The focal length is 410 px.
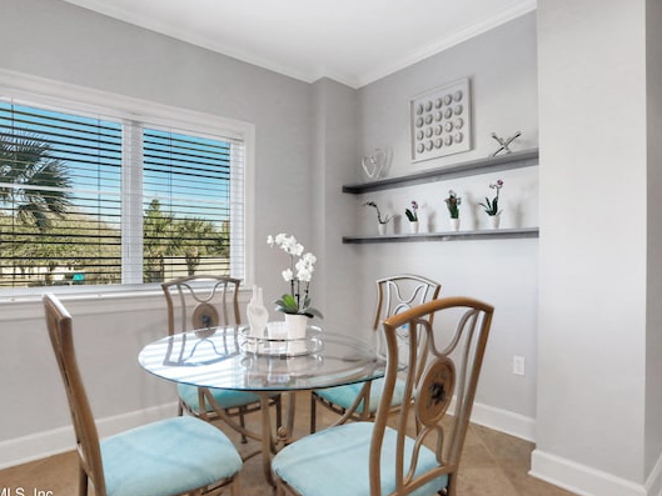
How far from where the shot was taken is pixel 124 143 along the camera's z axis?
2637 mm

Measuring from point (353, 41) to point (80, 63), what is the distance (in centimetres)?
180

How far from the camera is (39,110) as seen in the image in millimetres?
2311

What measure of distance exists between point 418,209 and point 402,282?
1.93 feet

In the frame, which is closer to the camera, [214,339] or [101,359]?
[214,339]

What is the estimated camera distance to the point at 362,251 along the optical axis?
3630 millimetres

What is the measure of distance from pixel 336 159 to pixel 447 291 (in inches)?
56.4

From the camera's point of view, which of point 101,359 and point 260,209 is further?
point 260,209

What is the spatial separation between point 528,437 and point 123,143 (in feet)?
10.3

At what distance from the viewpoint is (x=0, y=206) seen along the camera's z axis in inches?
85.9

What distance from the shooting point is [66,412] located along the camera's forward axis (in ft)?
7.55

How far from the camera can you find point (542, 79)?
213 centimetres

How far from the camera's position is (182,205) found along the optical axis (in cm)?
289

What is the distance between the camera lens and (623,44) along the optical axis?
1.87 metres

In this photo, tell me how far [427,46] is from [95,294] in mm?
2843

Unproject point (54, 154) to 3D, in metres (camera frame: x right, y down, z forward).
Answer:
(-1.63, -0.55, 2.36)

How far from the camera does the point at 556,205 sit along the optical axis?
81.7 inches

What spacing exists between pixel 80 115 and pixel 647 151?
2.98m

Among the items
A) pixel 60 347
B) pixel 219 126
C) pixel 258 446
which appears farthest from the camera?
pixel 219 126

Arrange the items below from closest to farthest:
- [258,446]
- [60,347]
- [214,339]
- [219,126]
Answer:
1. [60,347]
2. [214,339]
3. [258,446]
4. [219,126]

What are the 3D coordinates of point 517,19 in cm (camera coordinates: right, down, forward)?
(116, -143, 263)

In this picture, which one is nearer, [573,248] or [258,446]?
[573,248]

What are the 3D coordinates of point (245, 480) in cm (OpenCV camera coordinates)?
(-43, 116, 202)
